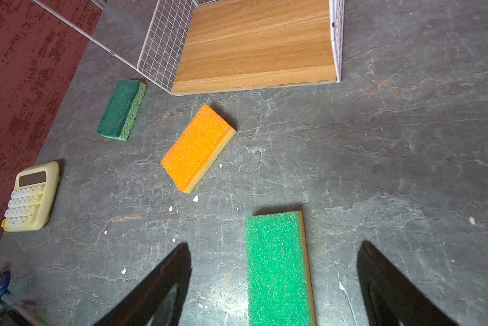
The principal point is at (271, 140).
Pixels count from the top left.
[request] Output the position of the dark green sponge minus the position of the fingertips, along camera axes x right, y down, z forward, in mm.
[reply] (-294, -105, 309)
